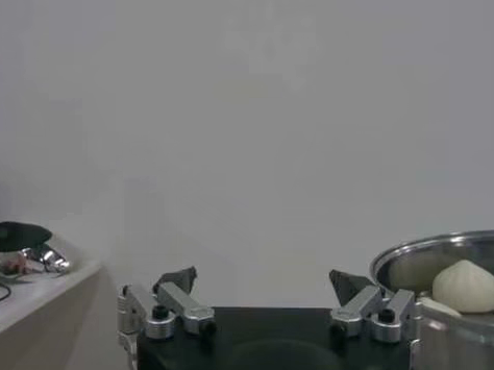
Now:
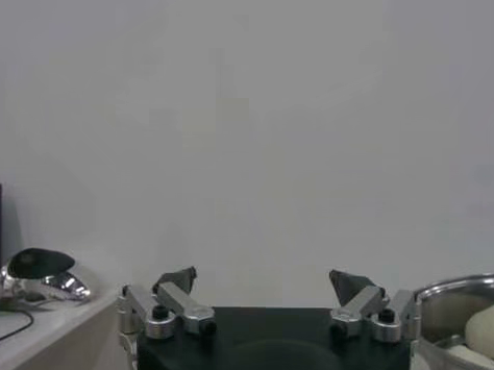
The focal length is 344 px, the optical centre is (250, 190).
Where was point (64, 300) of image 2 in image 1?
[42, 272]
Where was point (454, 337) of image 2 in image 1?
[423, 293]
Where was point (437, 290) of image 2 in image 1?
[406, 249]
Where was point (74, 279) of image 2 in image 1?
[52, 252]
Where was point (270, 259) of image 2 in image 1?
[249, 226]
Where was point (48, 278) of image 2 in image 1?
[25, 251]
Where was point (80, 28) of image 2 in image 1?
out of view
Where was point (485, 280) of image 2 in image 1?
[452, 239]
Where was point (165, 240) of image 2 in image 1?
[143, 210]
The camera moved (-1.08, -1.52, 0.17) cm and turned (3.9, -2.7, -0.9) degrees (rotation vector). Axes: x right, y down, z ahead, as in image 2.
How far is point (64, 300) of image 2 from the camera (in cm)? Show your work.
In image 1: (42, 272)
Lens distortion: small
Without the rotation = (42, 272) rotated by (-3.9, 2.7, 0.9) degrees = (59, 291)
Shift in y = 291 - 300 = -9 px, too small to triangulate
Depth by eye ≈ 64.2 cm
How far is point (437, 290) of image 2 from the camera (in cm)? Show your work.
In image 1: (406, 249)
Lens distortion: small
Without the rotation = (406, 249) rotated by (-3.9, 2.7, 0.9) degrees = (427, 278)
Shift in y = 278 - 290 = -12 px
Pixels from centre = 278 - 190 = 88 px
Depth = (focal length * move down - pixels from centre * move ahead) / shift = (344 * (-1.52) - 88 * 0.17) / (-12) = (-522.88 - 14.96) / (-12) = -537.84 / (-12) = 44.8 cm
